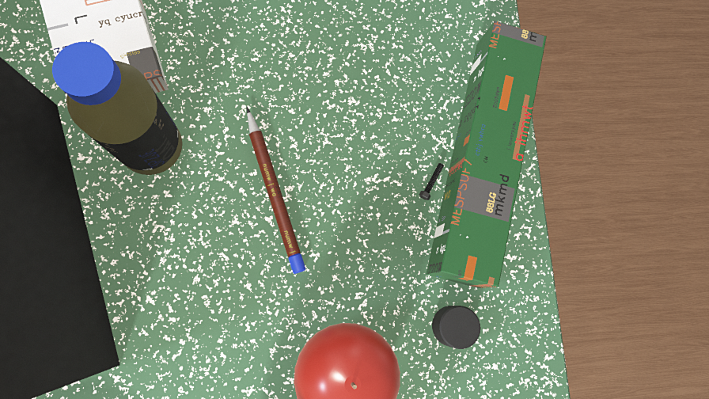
distance from the pen @ (275, 196) to the bolt @ (431, 183) is roughly 12cm
The bottle @ (117, 108) has a depth from the camera of 30cm.
Of the two, the cylinder @ (456, 326) and the spot at (63, 357), the farther is the cylinder @ (456, 326).
In this image, the depth of the bolt @ (431, 183) is roughly 43cm.
